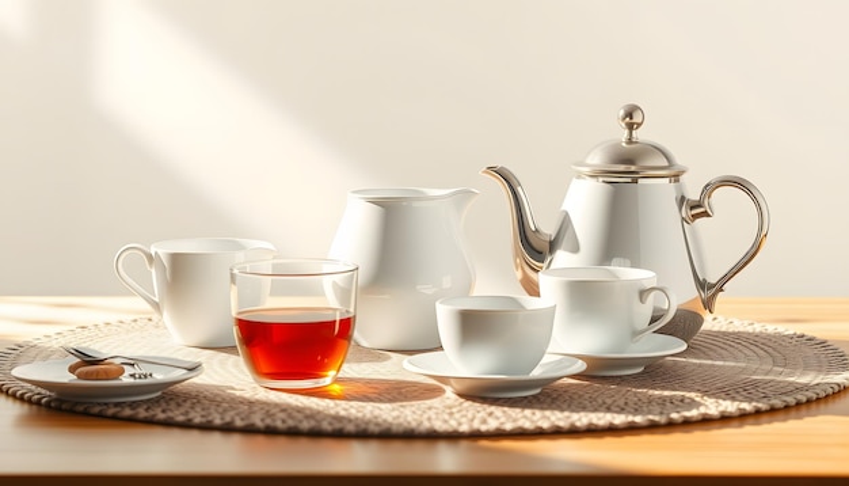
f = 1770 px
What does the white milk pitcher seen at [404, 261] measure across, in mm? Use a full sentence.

To fit around the white milk pitcher seen at [404, 261], the fingers should spread 114 millimetres.

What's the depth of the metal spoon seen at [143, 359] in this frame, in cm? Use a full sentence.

Looking through the camera, the metal spoon seen at [143, 359] is about 129 centimetres away.

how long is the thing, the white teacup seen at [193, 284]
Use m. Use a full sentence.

Measured end to end, the white teacup seen at [193, 284] is approximately 0.12 metres.

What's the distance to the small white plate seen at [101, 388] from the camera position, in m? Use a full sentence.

The small white plate seen at [101, 388] appears at a camera distance of 1.20 metres.

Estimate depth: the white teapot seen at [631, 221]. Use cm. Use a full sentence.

Measured from the camera, the white teapot seen at [631, 221] is 138 centimetres away.

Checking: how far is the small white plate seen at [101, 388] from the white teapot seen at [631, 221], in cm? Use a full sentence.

Taking depth into account, the small white plate seen at [101, 388] and the white teapot seen at [631, 221] are 44 centimetres apart.

